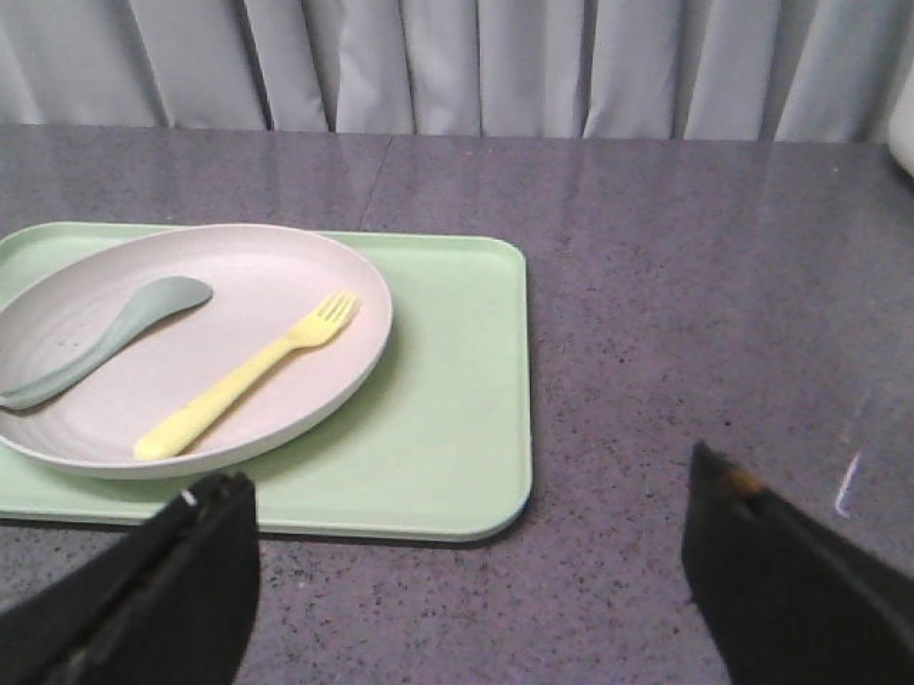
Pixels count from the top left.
If this photo were placed immediately to the right of another photo, would the fork at pixel (166,441) be closer to the join than to this photo's outer edge?

yes

If someone crossed the teal spoon at pixel (166,296) over to the gripper's opposite side, would it move right or left as seen by the camera?

right

Scanning this image right to left, as in Arabic, would you reach the teal spoon at pixel (166,296) after or before the centre?

after

Of the two sideways gaps around the plate at pixel (267,274), is the gap to the left border the smaller one?

yes

